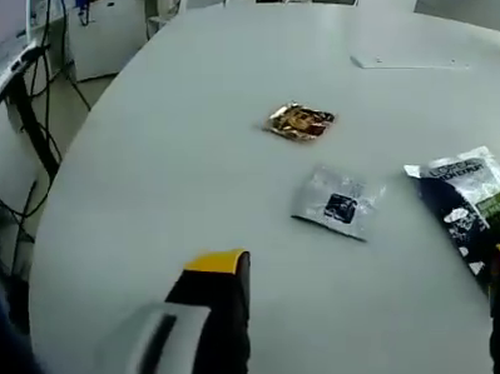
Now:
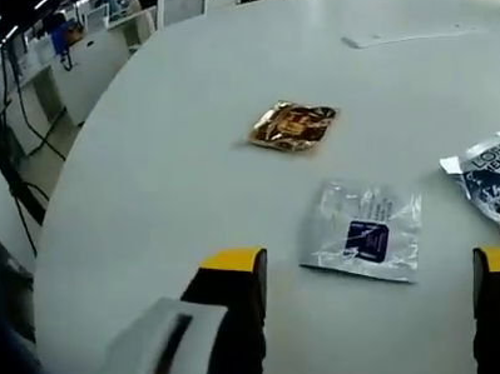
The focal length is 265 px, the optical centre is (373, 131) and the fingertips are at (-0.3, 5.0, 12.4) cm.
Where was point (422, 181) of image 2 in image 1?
[390, 178]
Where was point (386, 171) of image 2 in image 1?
[364, 166]
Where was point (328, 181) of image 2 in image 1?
[320, 166]
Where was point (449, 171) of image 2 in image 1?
[409, 174]
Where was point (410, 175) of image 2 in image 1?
[381, 172]
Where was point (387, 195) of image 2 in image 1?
[360, 182]
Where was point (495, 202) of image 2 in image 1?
[440, 203]
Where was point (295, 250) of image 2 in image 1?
[289, 206]
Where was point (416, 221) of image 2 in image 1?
[378, 204]
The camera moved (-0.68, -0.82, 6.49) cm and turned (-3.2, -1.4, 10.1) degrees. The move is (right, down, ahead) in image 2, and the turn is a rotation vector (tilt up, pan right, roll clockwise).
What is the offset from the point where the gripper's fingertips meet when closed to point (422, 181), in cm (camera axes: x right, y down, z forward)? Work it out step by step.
In image 1: (390, 178)
Lens distortion: small
With the camera's turn undone = (390, 178) rotated by (3.2, 1.4, -10.1) degrees = (403, 159)
Shift in y = 159 - 181 = -22 px
Pixels from centre = 159 - 131 = 28 px
Depth = (focal length · move down - pixels from centre · move ahead) / shift = (265 · (-0.82) - 28 · 6.49) / (-22) = (-217.3 - 181.72) / (-22) = -399.02 / (-22) = 18.1 cm
Right of the camera ≈ 3.5 cm
Down from the camera ≈ 3.5 cm
Offset = (right, down, depth) - fingertips = (3.5, 3.5, 18.1) - (-0.3, 5.0, 12.4) = (3.8, -1.5, 5.7) cm
Is that point where the fingertips would close? no
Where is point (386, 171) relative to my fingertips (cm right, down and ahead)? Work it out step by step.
In image 1: (364, 166)
Lens distortion: small
With the camera's turn undone = (364, 166) rotated by (3.2, 1.4, -10.1) degrees = (375, 152)
Shift in y = 152 - 171 = -19 px
Pixels from centre = 152 - 131 = 21 px
Depth = (focal length · move down - pixels from centre · move ahead) / shift = (265 · (-0.82) - 21 · 6.49) / (-19) = (-217.3 - 136.29) / (-19) = -353.59 / (-19) = 18.6 cm
Right of the camera = (x - centre x) · depth / focal length = (386 - 373) · 18.6 / 265 = 0.9 cm
Down from the camera = (y - centre y) · depth / focal length = (171 - 131) · 18.6 / 265 = 2.8 cm
Offset = (right, down, depth) - fingertips = (0.9, 2.8, 18.6) - (-0.3, 5.0, 12.4) = (1.2, -2.2, 6.2) cm
Is that point where the fingertips would close? no
